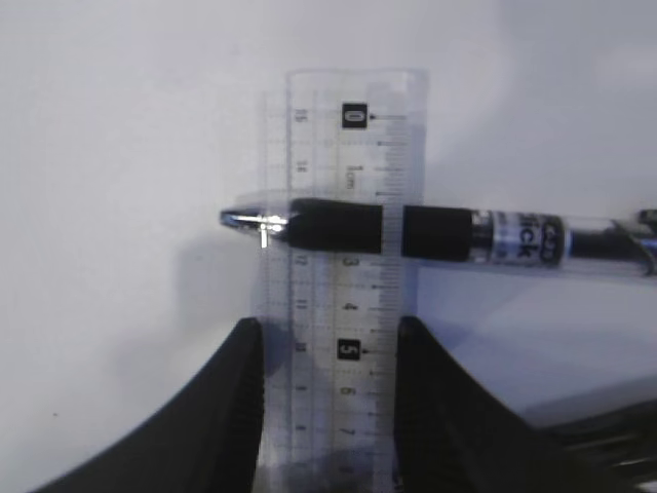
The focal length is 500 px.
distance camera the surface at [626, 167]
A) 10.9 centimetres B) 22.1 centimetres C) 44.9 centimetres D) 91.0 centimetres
A) 10.9 centimetres
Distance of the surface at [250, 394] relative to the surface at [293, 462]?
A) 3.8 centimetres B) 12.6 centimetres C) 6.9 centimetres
A) 3.8 centimetres
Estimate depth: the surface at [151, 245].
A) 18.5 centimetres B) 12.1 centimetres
B) 12.1 centimetres
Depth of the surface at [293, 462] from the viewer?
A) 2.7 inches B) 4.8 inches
B) 4.8 inches
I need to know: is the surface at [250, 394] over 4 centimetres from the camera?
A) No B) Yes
B) Yes
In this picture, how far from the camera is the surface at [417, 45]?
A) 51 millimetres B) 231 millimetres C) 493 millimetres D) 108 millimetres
D) 108 millimetres
